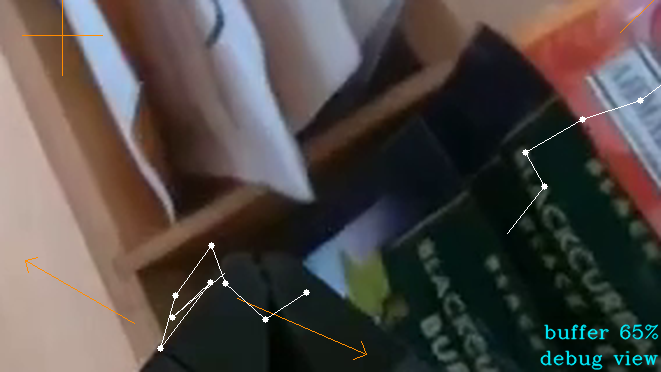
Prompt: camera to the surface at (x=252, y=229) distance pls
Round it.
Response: The camera is 13 cm from the surface at (x=252, y=229).

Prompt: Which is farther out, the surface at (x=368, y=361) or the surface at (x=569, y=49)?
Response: The surface at (x=569, y=49) is deeper.

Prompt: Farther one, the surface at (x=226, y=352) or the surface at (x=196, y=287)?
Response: The farther one is the surface at (x=196, y=287).

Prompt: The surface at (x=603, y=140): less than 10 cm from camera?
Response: no

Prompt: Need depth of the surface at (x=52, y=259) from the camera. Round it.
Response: Around 20 cm.

